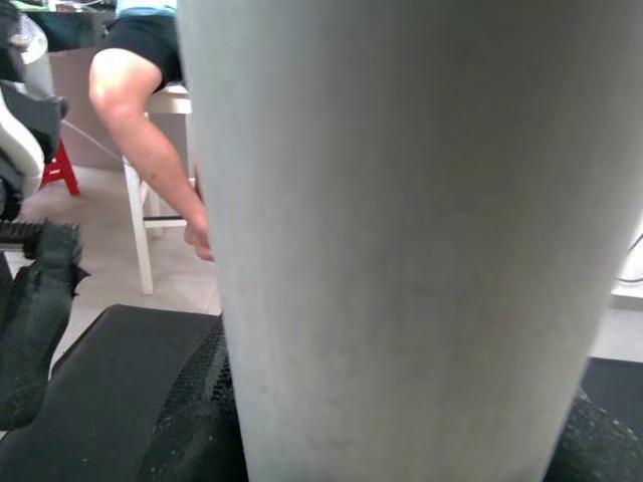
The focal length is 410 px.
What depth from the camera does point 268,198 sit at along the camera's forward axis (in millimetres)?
49

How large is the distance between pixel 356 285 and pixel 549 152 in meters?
0.03

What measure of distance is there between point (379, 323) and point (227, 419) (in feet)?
0.10

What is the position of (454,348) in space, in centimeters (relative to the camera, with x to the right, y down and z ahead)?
(1.6, 1.4, 5.0)

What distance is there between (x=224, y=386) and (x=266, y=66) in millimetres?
48

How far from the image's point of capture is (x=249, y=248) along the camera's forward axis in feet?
0.17

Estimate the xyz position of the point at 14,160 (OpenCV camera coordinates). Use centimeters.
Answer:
(-11.5, -2.8, 15.2)

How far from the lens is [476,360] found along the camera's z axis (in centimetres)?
5.1

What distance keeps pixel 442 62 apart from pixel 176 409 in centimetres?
6.0

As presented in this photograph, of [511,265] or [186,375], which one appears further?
[186,375]

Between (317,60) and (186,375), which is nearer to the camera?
(317,60)

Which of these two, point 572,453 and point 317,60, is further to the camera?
point 572,453

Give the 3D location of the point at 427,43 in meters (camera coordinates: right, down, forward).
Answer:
(0.010, -0.018, 0.039)

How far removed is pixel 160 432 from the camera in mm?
60

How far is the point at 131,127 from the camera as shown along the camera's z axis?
867mm

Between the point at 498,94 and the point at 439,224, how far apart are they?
0.01m

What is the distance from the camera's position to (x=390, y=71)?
40 mm

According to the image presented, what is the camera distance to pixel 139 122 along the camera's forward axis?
87.3cm

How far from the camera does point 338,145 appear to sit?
0.04 m

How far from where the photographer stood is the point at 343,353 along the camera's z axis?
5.3cm

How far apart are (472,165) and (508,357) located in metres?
0.03
